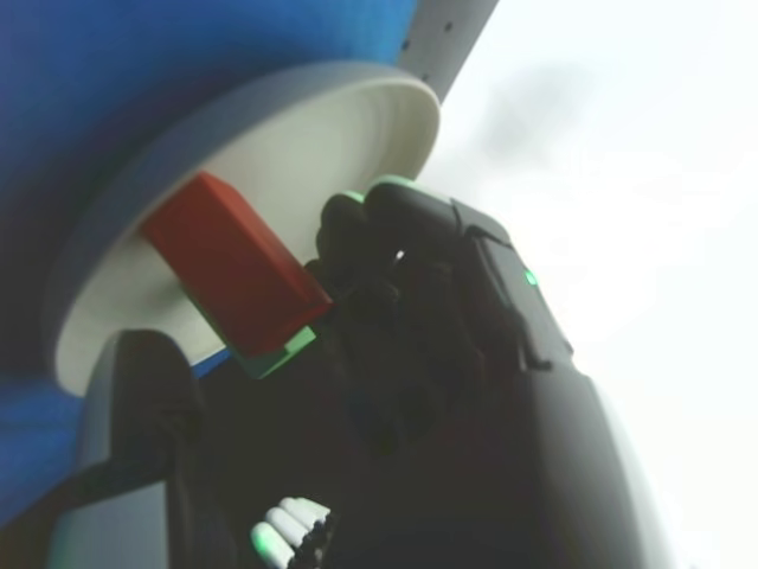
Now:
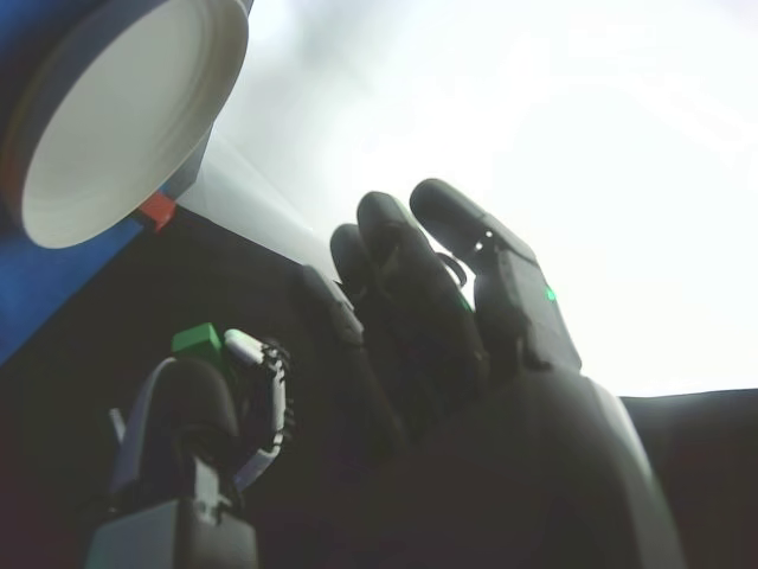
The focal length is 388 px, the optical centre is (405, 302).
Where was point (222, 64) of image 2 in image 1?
[398, 167]
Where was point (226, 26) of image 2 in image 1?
[413, 125]
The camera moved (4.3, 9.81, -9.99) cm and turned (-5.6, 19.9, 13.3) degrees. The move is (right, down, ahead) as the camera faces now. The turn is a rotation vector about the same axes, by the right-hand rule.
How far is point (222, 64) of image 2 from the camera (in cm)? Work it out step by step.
Same point in image 1: (398, 167)
Lens distortion: small
Corrected for the turn = (398, 167) rotated by (5.6, -19.9, -13.3) degrees = (213, 132)
Disparity in y = 132 - 64 = 68 px
Pixels from centre = 132 - 302 = -170 px
Depth = (focal length × move down - pixels from centre × move ahead) / disparity = (388 × 9.81 - (-170) × (-9.99)) / 68 = (3806.28 - 1698.3) / 68 = 2107.98 / 68 = 31.0 cm
